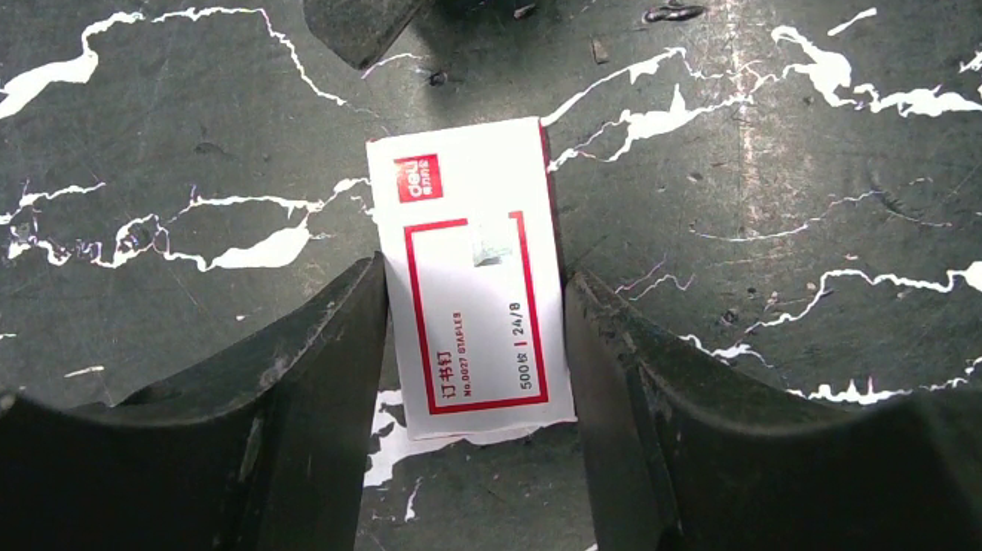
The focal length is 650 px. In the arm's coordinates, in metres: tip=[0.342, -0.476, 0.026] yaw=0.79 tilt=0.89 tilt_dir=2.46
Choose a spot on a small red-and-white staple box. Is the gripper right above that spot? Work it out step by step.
Small red-and-white staple box: at (474, 272)
Going straight down, the gripper lands at: (473, 280)
Offset right in the picture ~ 0.001 m
Offset up in the picture ~ 0.003 m
Picture right, in the arm's axes = (cos(yaw), sin(yaw)) = (cos(0.79), sin(0.79)) = (0.704, 0.710)
Picture up, in the arm's axes = (-sin(yaw), cos(yaw)) = (-0.710, 0.704)
Move = offset right * picture right + offset up * picture up = 0.001 * (0.704, 0.710) + 0.003 * (-0.710, 0.704) = (-0.001, 0.003) m
Target = tip + move = (0.342, -0.476) + (-0.001, 0.003) = (0.341, -0.473) m
Length of the move = sqrt((-0.001)**2 + 0.003**2) = 0.003 m
Lined up (within 0.02 m)? 0.003 < 0.02, so yes
